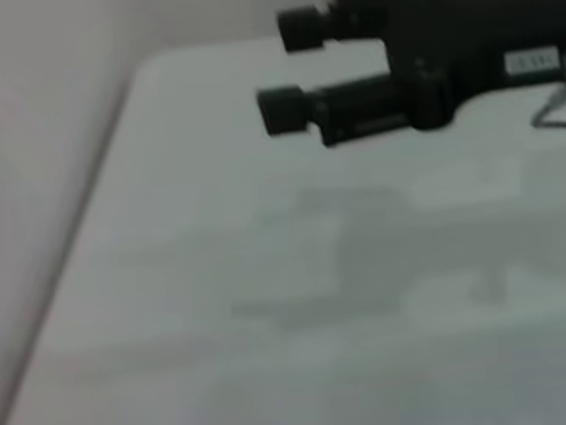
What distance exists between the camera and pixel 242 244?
639mm

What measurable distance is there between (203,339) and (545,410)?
0.192 metres

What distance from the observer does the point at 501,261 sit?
22.83 inches

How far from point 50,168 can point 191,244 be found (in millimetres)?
122

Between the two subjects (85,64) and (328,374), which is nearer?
(328,374)

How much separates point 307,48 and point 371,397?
0.178 metres

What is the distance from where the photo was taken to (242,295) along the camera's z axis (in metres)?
0.607

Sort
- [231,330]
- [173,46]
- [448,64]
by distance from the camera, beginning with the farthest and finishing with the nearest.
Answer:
[173,46] > [231,330] > [448,64]

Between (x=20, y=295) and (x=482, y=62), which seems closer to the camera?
(x=482, y=62)

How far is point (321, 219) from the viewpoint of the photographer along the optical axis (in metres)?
0.638

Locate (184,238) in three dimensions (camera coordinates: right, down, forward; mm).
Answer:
(-59, 16, 654)

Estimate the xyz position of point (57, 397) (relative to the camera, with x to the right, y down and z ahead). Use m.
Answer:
(-0.120, 0.099, 0.585)

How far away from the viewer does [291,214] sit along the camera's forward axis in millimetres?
647

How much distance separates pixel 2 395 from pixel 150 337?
0.284 feet

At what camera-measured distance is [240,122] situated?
72.6 cm

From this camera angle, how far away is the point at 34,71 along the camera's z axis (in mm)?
700

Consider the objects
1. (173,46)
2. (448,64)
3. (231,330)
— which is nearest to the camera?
(448,64)

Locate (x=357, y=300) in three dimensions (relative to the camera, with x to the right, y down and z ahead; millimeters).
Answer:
(40, 48, 584)

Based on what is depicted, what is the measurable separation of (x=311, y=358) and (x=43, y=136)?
0.828 ft

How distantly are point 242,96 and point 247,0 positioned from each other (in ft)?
1.050

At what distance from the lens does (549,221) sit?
23.38 inches

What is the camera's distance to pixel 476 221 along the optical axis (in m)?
0.607
